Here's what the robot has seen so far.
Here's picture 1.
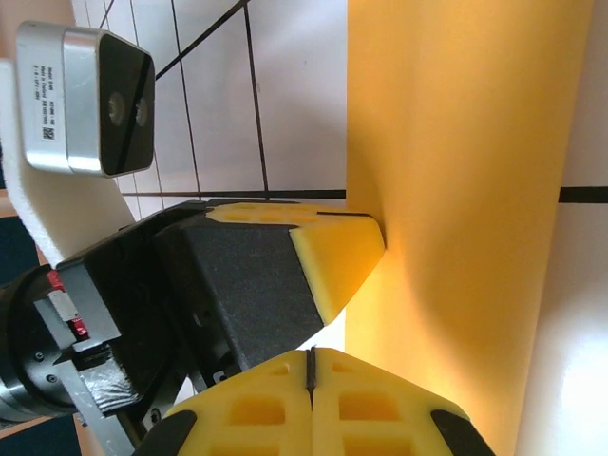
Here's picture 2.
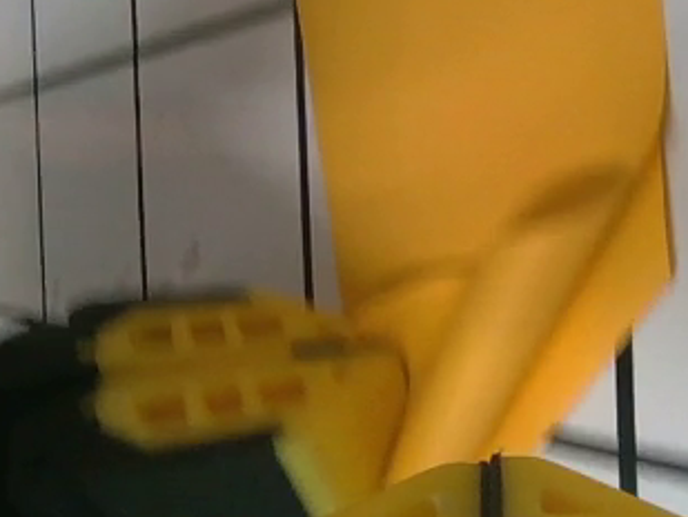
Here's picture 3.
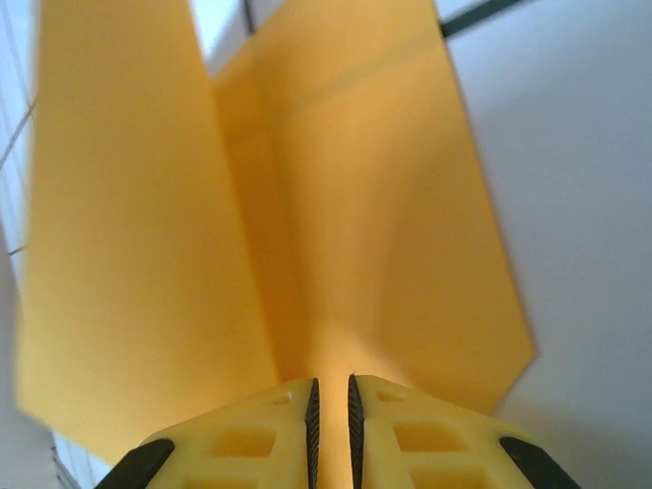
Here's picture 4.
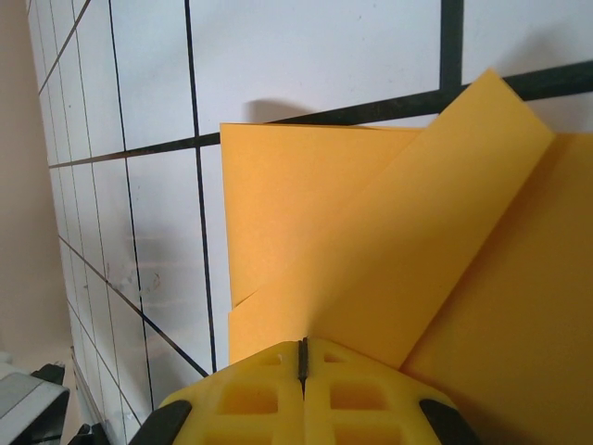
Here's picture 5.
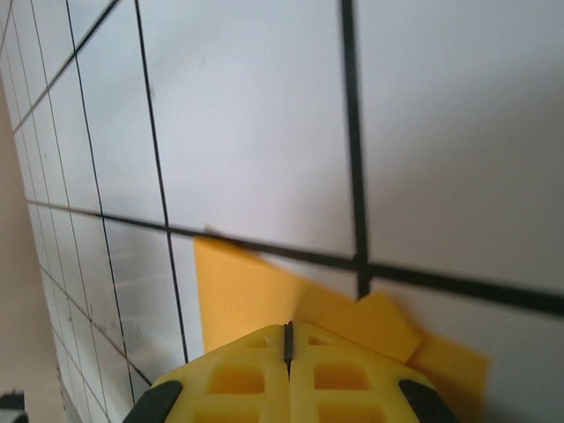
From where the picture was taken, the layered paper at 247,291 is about 10.8 cm away.
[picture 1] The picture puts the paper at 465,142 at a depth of 11.1 cm.
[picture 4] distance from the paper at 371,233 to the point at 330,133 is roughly 2.4 cm
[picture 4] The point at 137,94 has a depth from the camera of 18.4 cm.
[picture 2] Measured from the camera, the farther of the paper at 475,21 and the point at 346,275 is the point at 346,275.
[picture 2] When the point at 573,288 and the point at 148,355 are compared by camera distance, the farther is the point at 148,355.
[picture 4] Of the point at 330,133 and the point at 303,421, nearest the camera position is the point at 303,421.
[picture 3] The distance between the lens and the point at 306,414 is 7.3 cm.
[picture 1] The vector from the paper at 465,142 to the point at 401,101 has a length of 2.8 cm.
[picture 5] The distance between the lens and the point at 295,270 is 9.3 cm.
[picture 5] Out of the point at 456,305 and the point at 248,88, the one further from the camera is the point at 248,88.
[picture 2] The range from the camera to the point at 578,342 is 16.0 cm.
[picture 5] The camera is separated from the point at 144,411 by 5.5 cm.
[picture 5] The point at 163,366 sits 18.4 cm from the camera.
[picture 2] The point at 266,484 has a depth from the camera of 17.4 cm.
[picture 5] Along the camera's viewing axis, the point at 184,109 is 12.2 cm out.
